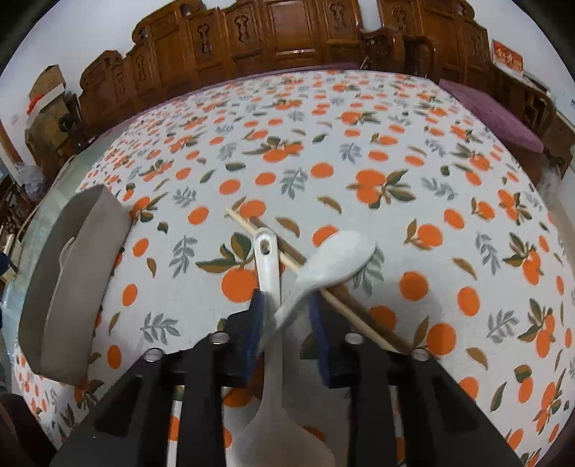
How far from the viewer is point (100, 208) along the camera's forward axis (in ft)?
0.510

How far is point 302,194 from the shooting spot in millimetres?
180

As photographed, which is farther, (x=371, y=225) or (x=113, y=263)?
(x=113, y=263)

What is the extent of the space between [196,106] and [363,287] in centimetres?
48.2

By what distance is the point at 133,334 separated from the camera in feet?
0.433

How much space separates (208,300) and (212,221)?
0.233 feet

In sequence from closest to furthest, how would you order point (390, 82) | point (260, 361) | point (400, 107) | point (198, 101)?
1. point (260, 361)
2. point (400, 107)
3. point (390, 82)
4. point (198, 101)

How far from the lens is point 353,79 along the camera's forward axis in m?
0.353

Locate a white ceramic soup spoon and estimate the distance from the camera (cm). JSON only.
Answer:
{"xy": [334, 260], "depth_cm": 13.4}

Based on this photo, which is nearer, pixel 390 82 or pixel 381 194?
pixel 381 194

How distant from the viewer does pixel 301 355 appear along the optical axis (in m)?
0.113

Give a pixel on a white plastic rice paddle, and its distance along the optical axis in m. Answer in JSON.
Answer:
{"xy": [268, 266], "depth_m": 0.142}

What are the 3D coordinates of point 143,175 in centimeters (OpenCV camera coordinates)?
(-20.4, -9.6, 26.0)

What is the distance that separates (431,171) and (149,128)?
0.550 metres

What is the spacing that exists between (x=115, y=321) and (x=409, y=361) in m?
0.207

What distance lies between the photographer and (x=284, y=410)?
3.73 inches

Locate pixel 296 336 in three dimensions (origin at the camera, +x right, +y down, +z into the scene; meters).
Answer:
(0.006, 0.054, 0.120)

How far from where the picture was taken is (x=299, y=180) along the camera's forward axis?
0.626ft

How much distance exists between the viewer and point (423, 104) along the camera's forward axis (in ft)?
0.874
